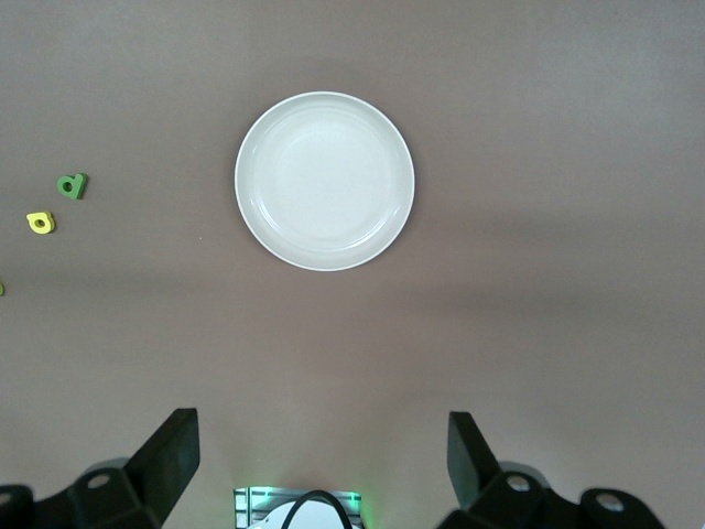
### If you stretched a string from the surface at column 118, row 30 straight to the surface at column 324, row 218, how long would it be? Reply in plain English.
The straight-line distance between the surface at column 118, row 30 and the surface at column 324, row 218 is 28.7 centimetres.

### Along the viewing direction, how far away is the beige plate located at column 326, row 180? Reply in plain English.
In this image, the depth of the beige plate located at column 326, row 180 is roughly 48.5 centimetres.

